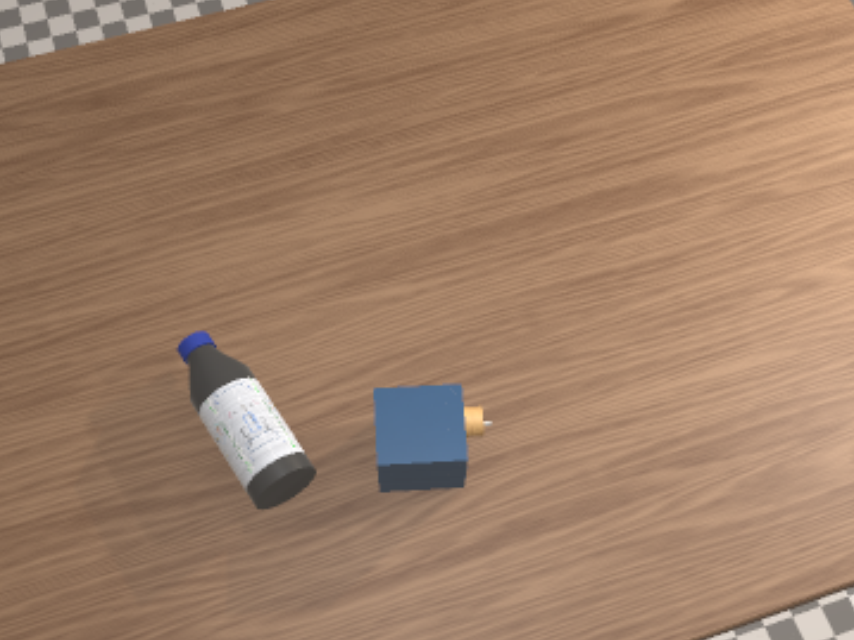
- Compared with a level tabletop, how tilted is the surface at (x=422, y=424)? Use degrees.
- 0°
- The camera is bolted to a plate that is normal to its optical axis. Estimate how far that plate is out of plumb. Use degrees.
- 62°
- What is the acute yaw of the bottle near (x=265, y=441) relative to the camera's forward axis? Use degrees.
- 34°
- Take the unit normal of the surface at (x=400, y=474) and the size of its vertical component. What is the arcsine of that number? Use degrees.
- 1°
